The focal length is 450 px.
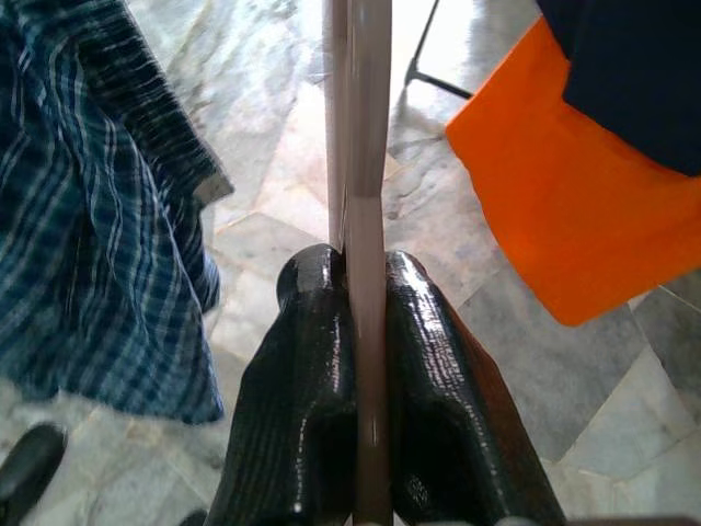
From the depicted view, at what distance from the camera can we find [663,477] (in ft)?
2.624

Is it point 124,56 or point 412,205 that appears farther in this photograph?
point 412,205

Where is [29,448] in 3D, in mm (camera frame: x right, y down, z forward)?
(-477, 281, 643)

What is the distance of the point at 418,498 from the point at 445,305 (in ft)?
0.090

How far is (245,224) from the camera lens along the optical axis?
34.57 inches

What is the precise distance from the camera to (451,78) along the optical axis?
1.163 metres

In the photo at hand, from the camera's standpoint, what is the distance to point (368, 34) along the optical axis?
0.063 meters

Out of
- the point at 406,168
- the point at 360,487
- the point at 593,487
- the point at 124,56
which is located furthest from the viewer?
the point at 406,168

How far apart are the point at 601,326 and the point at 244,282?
72.3 centimetres

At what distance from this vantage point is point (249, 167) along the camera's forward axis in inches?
36.95

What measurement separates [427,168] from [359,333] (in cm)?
98.1

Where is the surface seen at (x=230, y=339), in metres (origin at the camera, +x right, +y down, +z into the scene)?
(-0.218, 0.144, 0.778)

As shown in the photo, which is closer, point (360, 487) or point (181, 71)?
point (360, 487)

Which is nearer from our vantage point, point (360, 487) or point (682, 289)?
point (360, 487)

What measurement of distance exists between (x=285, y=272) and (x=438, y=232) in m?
0.877

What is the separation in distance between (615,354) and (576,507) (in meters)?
0.301

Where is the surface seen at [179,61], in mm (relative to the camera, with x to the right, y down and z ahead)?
(-417, -466, 1045)

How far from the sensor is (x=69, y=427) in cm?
68.2

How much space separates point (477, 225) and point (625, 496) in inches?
22.29

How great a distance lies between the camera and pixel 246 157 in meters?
0.949

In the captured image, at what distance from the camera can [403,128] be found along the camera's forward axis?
105.5 cm

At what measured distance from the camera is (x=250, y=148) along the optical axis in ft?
3.150

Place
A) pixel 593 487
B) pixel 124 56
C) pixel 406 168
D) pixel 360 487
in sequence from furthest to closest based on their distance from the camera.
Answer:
pixel 406 168, pixel 593 487, pixel 124 56, pixel 360 487
